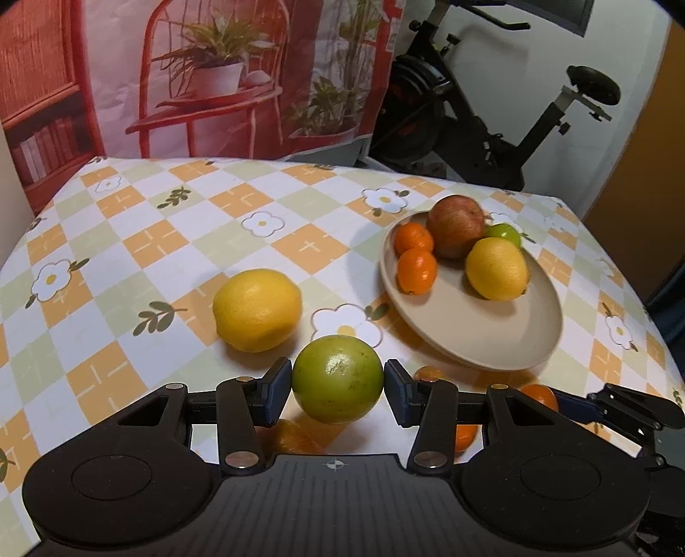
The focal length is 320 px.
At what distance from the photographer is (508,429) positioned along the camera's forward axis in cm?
6.4

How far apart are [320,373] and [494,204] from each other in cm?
41.6

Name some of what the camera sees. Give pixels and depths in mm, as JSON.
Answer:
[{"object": "green fruit", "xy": [337, 379], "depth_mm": 133}]

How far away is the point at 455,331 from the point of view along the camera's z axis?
25.6cm

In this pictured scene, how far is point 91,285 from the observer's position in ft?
0.757

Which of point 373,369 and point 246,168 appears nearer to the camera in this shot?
point 373,369

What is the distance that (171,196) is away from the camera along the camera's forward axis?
1.080ft

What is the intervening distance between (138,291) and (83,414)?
4.60 inches

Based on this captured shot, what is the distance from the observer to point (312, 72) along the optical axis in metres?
0.813

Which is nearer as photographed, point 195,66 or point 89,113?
point 89,113

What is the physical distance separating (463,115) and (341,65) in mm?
496

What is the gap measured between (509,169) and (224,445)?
1246 millimetres

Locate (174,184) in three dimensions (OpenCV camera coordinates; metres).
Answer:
(-0.200, -0.130, 0.347)

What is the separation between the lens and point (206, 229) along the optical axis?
300 millimetres

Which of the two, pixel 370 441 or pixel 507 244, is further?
pixel 507 244

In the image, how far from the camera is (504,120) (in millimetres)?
1118

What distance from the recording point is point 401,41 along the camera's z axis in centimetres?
98.5

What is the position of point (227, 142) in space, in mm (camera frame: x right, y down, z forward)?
(-297, -402, 773)
